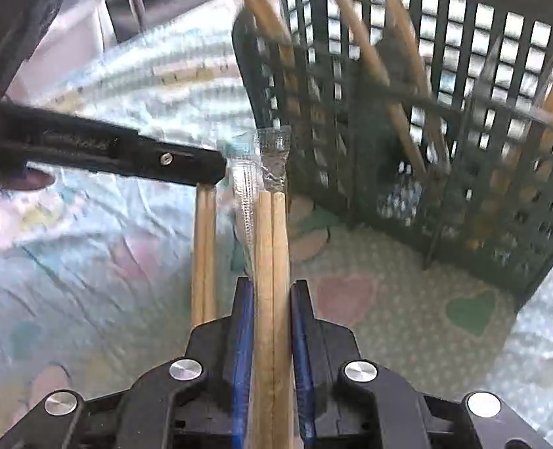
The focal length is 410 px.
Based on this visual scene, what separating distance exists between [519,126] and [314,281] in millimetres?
130

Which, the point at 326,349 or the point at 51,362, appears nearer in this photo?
the point at 326,349

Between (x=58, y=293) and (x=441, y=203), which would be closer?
(x=441, y=203)

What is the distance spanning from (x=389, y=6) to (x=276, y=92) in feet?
0.238

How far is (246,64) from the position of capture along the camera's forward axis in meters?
0.193

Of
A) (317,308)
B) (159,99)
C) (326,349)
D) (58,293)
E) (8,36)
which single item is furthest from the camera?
(159,99)

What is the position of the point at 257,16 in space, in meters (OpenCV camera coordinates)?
(-0.009, -0.097, 0.171)

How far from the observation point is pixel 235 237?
0.238m

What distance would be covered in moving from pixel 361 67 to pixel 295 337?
0.114 metres

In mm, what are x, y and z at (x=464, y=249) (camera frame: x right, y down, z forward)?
(99, 15, 196)

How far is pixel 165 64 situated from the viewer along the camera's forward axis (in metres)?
0.387

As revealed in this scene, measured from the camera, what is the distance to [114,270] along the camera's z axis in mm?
233

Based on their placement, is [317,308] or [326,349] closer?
[326,349]

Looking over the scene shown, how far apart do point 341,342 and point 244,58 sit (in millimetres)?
152

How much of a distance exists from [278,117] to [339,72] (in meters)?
0.056

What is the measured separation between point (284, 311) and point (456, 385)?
0.112 m

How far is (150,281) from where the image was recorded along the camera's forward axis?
22.6cm

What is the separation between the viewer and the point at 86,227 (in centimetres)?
25.8

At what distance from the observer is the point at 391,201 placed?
0.210 m

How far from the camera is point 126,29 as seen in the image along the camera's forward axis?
0.864m

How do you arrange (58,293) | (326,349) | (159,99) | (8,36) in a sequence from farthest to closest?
(159,99) → (58,293) → (8,36) → (326,349)

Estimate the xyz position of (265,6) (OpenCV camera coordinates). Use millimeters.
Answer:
(-5, -99, 165)

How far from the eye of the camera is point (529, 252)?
167 mm
